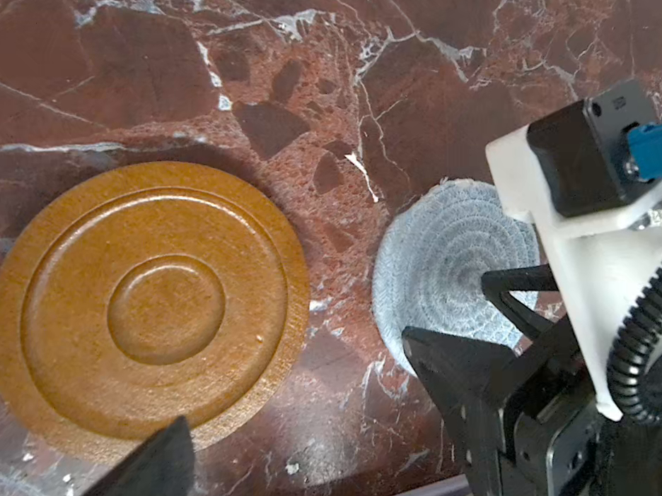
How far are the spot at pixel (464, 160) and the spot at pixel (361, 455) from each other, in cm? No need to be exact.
15 cm

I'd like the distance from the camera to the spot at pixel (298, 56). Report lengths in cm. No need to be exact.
21 cm

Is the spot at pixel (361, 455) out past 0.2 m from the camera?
Yep

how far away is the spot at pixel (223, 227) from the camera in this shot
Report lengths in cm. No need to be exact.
21 cm

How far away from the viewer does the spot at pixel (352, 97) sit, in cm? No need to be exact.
23 cm

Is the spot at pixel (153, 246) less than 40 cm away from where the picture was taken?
Yep

